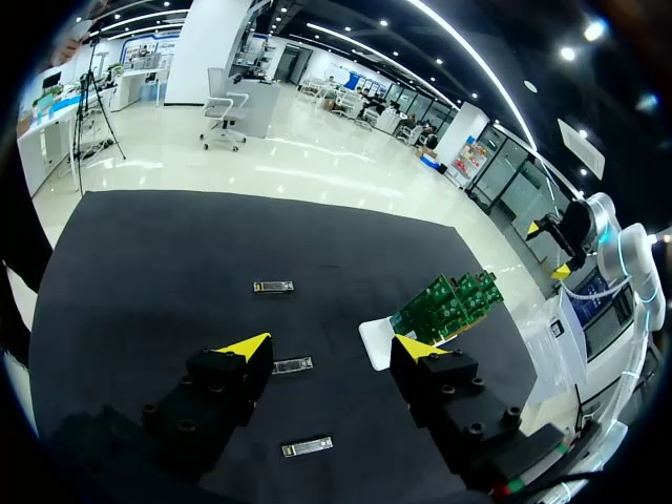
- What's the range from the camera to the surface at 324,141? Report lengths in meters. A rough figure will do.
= 3.32
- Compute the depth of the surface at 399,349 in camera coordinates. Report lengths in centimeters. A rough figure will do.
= 10
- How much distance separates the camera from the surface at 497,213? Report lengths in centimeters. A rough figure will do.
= 449
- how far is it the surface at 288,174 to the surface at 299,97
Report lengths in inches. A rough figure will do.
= 177
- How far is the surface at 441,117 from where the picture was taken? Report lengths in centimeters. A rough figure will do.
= 502
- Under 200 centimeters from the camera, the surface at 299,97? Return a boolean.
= False
